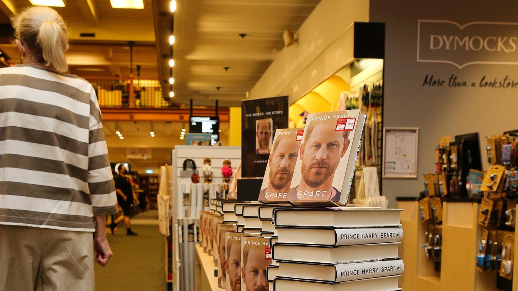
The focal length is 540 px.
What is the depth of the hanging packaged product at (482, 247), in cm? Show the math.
Edge pixels: (484, 229), (479, 270)
Actual size ≈ 26.5 cm
Size in pixels = √((484 − 479)² + (270 − 229)²) = 41 px
Distance = focal length × actual size ÷ size in pixels = 540 × 26.5 ÷ 41 = 349.0 cm
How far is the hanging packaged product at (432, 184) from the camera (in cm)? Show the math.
Edge pixels: (430, 173), (431, 196)
Actual size ≈ 18.8 cm
Size in pixels = √((431 − 430)² + (196 − 173)²) = 23 px
Distance = focal length × actual size ÷ size in pixels = 540 × 18.8 ÷ 23 = 441.4 cm
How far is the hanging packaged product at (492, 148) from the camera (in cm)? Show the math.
Edge pixels: (491, 136), (492, 164)
Actual size ≈ 18.9 cm
Size in pixels = √((492 − 491)² + (164 − 136)²) = 28 px
Distance = focal length × actual size ÷ size in pixels = 540 × 18.9 ÷ 28 = 364.5 cm
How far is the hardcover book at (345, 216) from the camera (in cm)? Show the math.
Edge pixels: (273, 216), (400, 216)
Actual size ≈ 29.3 cm
Size in pixels = 400 − 273 = 127 px
Distance = focal length × actual size ÷ size in pixels = 540 × 29.3 ÷ 127 = 124.6 cm
